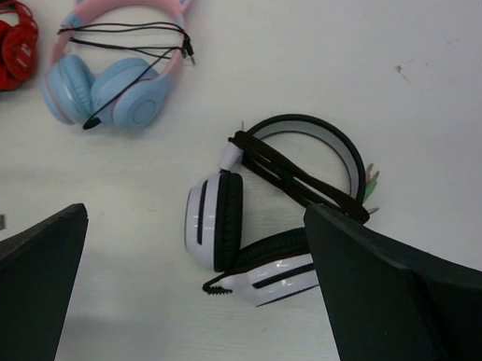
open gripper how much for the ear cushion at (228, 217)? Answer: 0.02 m
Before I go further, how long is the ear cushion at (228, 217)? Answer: 0.09 m
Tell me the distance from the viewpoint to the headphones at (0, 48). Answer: 0.44 m
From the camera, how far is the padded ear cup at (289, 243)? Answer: 0.32 m
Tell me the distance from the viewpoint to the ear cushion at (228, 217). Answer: 0.33 m
